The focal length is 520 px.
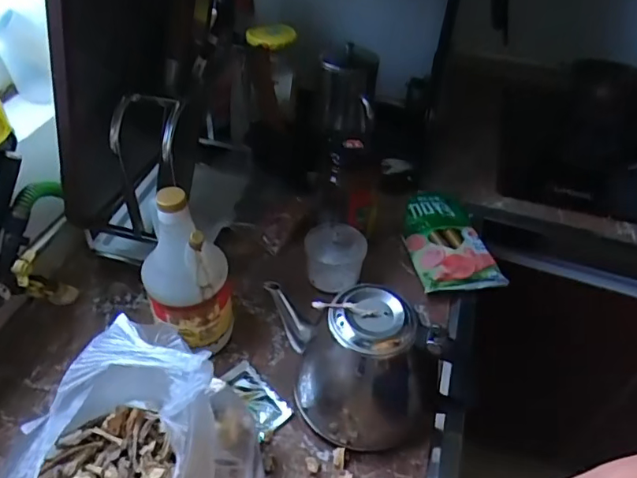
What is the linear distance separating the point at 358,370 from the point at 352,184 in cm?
24.8

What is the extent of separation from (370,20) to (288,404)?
0.550m

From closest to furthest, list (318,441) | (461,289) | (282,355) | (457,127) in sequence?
(318,441) → (282,355) → (461,289) → (457,127)

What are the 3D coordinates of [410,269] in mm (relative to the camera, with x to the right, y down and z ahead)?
(130, 43, 731)

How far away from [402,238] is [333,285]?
6.20 inches

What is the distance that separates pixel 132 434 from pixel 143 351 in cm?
20.0

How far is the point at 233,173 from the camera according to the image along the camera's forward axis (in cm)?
81.9

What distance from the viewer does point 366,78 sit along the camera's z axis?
2.606 feet

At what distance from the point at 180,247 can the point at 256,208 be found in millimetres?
281

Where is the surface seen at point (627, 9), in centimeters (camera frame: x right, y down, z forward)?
(58.7, -43.4, 97.2)

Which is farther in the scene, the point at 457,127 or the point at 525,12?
the point at 457,127

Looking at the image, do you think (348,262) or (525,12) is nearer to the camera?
(348,262)

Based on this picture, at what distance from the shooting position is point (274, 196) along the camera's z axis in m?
0.805

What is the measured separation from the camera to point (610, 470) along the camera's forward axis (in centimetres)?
32.8

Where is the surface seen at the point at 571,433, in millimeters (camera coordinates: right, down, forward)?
(495, 381, 1006)

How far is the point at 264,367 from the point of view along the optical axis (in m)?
0.607

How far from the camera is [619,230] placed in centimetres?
81.8

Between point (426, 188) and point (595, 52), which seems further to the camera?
point (595, 52)

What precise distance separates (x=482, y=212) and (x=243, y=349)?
1.438 feet

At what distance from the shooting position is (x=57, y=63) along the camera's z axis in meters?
0.477

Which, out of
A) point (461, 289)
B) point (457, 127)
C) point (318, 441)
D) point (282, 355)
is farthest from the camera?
point (457, 127)

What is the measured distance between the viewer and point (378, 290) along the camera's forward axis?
0.503 metres

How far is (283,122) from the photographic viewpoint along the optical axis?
0.805m
